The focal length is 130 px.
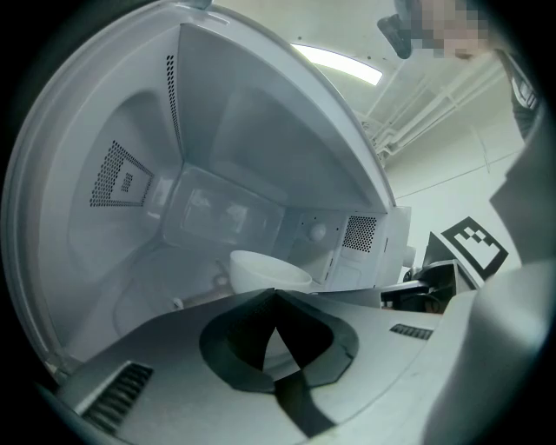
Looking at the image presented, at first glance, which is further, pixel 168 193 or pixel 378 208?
pixel 168 193

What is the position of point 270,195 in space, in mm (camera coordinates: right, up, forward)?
(-18, 66, 309)

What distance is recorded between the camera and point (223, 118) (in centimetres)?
9.5

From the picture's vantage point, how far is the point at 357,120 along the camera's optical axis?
83mm

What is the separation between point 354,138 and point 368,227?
0.14 meters

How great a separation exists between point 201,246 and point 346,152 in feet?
0.99

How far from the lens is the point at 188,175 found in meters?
0.23

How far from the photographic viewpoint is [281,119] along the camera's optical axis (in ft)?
0.27

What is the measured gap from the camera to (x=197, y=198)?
25.1 cm

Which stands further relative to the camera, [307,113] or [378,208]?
[378,208]

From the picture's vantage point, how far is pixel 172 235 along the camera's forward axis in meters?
0.23

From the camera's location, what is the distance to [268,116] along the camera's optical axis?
8.3 cm

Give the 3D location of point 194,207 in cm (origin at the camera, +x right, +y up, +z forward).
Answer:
(-17.7, 3.4, 24.9)

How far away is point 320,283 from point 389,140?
8.334 feet

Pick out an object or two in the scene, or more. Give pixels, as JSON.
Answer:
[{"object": "white bowl", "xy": [266, 269]}]

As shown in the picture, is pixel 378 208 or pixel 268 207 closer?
pixel 378 208

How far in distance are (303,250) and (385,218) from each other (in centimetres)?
16.4

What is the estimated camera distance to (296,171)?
158mm
